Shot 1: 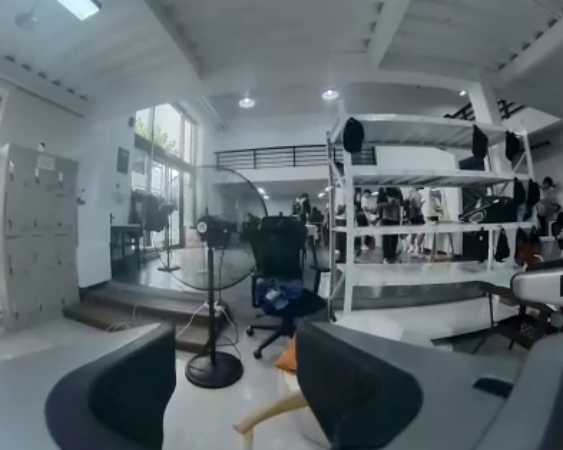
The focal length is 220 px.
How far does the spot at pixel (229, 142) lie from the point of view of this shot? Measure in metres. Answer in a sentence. It's roughly 6.24 metres from the lens.
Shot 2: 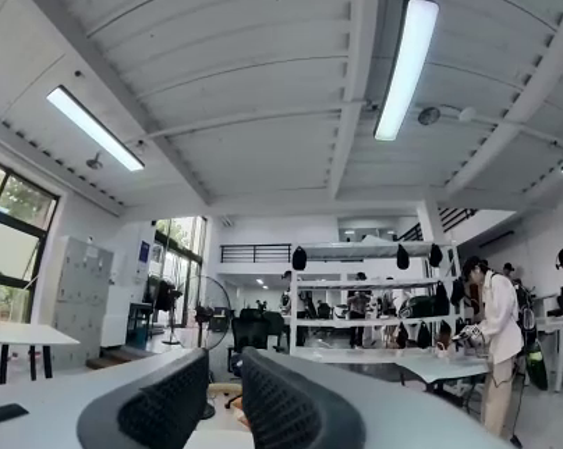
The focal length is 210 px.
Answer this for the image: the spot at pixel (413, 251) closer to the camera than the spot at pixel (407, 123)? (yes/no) no
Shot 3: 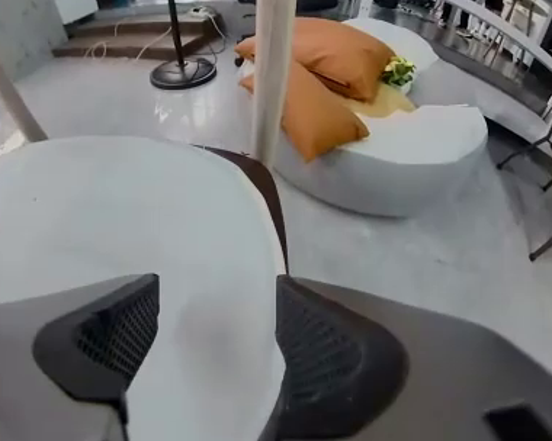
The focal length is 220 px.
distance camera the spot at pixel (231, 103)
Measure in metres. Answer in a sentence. Its depth is about 0.97 metres.
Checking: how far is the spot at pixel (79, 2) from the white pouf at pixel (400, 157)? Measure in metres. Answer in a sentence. It's about 3.41 metres.
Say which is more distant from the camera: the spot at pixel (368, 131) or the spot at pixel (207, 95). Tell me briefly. The spot at pixel (207, 95), by depth.
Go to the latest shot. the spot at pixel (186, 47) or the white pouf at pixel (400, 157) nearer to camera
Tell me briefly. Looks like the white pouf at pixel (400, 157).
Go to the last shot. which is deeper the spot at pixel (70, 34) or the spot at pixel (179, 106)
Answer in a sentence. The spot at pixel (70, 34) is further.
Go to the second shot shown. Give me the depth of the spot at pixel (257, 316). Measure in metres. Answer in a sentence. That's 2.84 metres.
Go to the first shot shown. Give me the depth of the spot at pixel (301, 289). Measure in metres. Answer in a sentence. The spot at pixel (301, 289) sits about 1.96 metres away.
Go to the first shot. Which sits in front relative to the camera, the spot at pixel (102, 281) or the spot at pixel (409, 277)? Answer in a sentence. That's the spot at pixel (409, 277).
